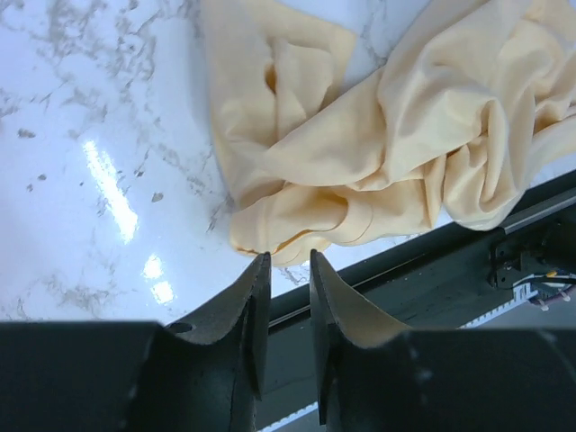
<question>Which is further off, pixel <368, 195> or pixel <417, 338>?</question>
<answer>pixel <368, 195></answer>
<question>Camera distance of pixel <409, 66>? Round it.</question>
<answer>about 29 cm</answer>
<question>Distance of pixel <368, 195> relative to pixel <409, 66>? Round it.</question>
<answer>about 11 cm</answer>
<question>Depth of pixel <191, 76> from the viewer? Round it.</question>
<answer>about 29 cm</answer>
<question>Report the depth value at pixel <40, 274>. Round it.</question>
<answer>about 29 cm</answer>
